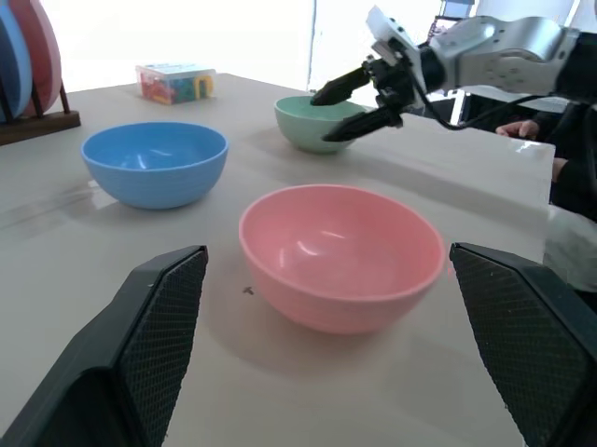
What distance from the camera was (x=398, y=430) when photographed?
18.4 centimetres

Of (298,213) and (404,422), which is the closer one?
(404,422)

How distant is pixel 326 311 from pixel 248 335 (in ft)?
0.190

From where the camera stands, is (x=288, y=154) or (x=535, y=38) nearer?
(x=535, y=38)

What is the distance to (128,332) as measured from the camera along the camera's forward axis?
6.2 cm

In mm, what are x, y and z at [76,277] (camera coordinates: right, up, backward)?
(-164, -39, -271)

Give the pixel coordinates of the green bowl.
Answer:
[317, 122]

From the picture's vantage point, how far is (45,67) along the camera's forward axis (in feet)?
1.590

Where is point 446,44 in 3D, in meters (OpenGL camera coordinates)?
(0.157, 0.193, -0.386)

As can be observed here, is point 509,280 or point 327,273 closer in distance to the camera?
point 509,280

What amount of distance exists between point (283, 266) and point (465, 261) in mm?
200

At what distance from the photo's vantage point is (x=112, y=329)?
2.46 inches

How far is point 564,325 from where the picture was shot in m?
0.061

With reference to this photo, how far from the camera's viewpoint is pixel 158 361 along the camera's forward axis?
0.070 m

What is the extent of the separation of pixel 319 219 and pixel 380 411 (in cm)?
16.5

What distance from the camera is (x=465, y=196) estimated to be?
42.8cm

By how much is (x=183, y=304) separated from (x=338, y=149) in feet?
1.518

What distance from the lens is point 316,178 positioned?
0.443 metres
